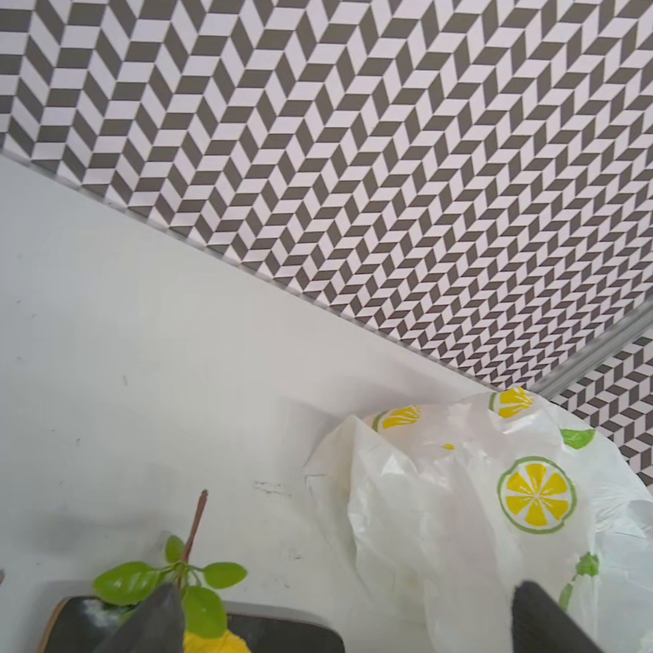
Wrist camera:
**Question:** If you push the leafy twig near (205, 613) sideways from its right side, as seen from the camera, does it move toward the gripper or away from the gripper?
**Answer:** away from the gripper

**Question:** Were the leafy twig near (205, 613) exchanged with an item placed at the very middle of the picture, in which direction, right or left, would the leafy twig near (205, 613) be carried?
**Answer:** right

